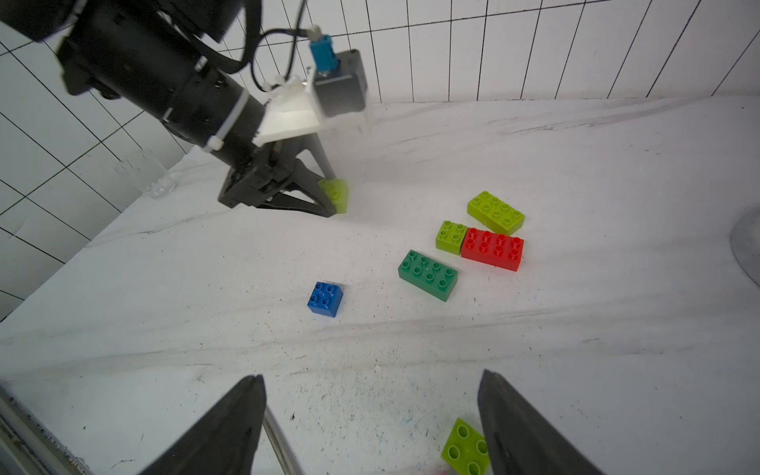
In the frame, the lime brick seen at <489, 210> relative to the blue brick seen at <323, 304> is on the right.
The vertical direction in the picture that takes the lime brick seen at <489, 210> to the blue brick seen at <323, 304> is down.
